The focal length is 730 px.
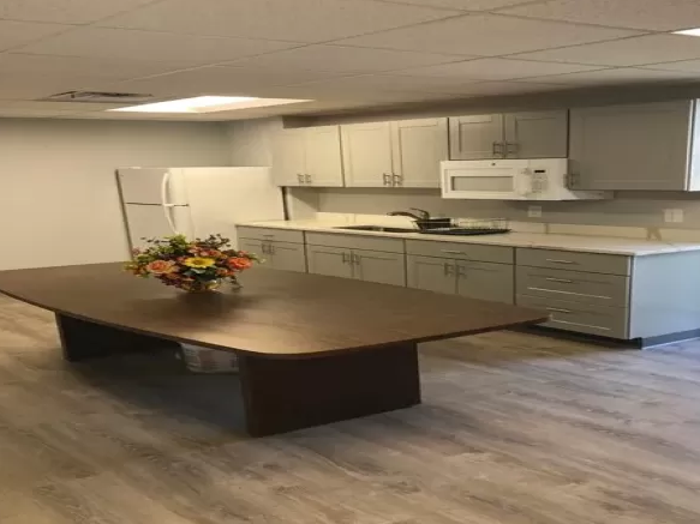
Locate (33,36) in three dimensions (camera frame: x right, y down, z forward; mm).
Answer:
(-1286, -917, 3054)

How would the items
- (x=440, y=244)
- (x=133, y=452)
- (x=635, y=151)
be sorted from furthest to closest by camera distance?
1. (x=440, y=244)
2. (x=635, y=151)
3. (x=133, y=452)

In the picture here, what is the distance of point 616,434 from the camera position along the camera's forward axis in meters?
3.52

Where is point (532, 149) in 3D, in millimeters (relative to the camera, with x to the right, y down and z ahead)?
(1427, -883, 5681)

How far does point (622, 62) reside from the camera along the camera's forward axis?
13.1 feet

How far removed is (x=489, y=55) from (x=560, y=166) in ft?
6.59

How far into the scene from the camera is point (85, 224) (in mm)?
8679

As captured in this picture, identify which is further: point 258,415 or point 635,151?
point 635,151

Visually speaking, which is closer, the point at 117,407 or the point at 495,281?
the point at 117,407

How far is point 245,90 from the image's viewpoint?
17.2 ft

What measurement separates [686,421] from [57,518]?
2.94 m

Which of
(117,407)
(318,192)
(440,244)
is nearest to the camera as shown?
(117,407)

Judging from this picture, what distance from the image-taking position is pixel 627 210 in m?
5.59

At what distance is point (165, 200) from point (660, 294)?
496 centimetres

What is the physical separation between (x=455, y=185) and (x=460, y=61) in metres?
2.42

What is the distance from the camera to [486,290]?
5735 mm

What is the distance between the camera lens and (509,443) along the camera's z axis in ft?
11.4

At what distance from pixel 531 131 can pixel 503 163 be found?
339 millimetres

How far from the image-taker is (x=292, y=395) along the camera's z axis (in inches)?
148

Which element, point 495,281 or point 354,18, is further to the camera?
point 495,281

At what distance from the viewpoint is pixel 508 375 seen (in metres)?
4.57

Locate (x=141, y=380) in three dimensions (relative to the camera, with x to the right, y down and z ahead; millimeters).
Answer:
(-1347, 768, 4824)

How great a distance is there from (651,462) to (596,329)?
6.54ft
